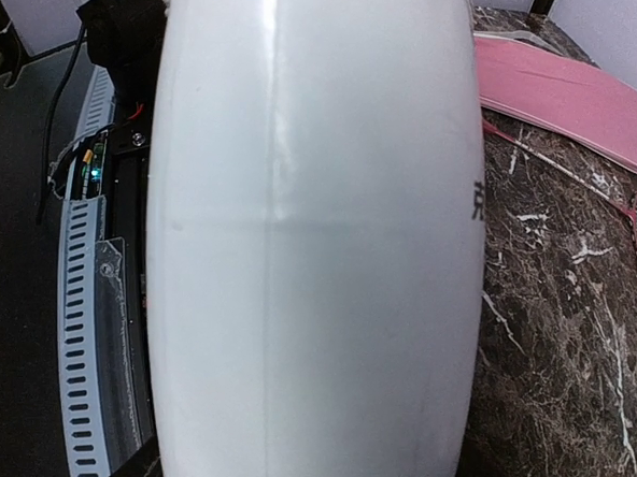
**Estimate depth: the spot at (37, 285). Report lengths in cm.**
approximately 26.2 cm

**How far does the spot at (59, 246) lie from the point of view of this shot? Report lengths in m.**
approximately 0.282 m

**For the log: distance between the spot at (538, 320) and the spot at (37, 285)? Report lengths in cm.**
approximately 44.2 cm

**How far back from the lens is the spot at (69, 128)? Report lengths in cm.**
approximately 35.3 cm

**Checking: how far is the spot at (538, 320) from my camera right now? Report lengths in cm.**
approximately 27.4 cm

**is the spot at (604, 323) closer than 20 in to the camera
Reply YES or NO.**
YES

